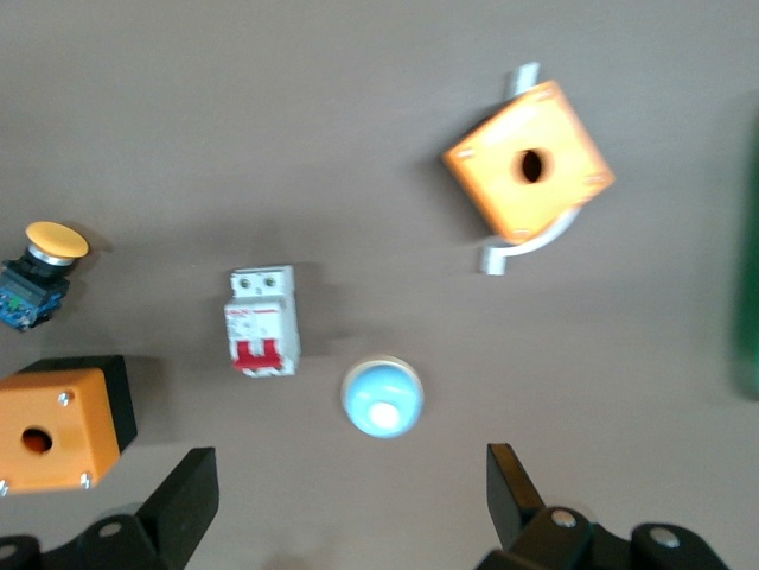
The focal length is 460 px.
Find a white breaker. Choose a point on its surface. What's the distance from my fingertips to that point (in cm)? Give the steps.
Where the fingertips would meet: at (352, 454), depth ≈ 16.4 cm
White breaker: at (262, 321), depth ≈ 30.5 cm
Forward = object depth - fingertip depth = 30.5 - 16.4 = 14.1 cm
Right of the fingertips ≈ -6.9 cm
Down from the fingertips ≈ -3.7 cm
Straight-line distance = √(forward² + right² + down²) = √(14.1² + (-6.9)² + (-3.7)²) = 16.1 cm
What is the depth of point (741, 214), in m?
0.364
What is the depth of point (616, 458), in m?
0.411
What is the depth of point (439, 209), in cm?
35.4
